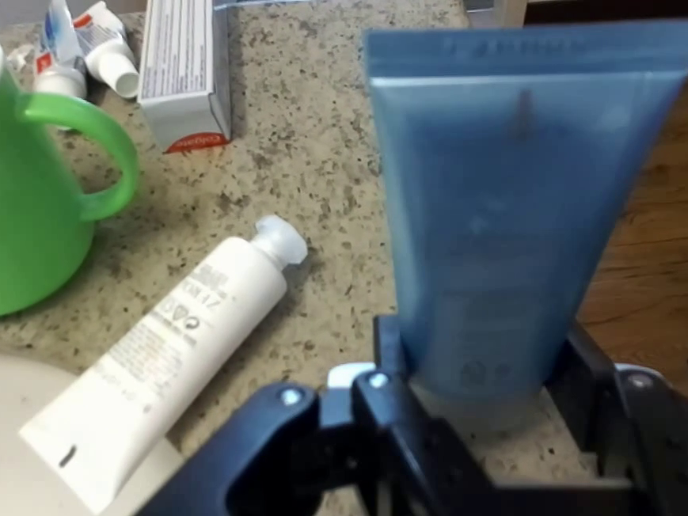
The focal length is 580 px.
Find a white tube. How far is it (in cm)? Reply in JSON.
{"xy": [96, 430], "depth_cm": 18.4}
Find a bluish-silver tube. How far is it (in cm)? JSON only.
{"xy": [522, 111], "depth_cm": 9.1}
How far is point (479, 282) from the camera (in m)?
0.123
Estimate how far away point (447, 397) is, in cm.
16.4
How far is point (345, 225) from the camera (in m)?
0.250
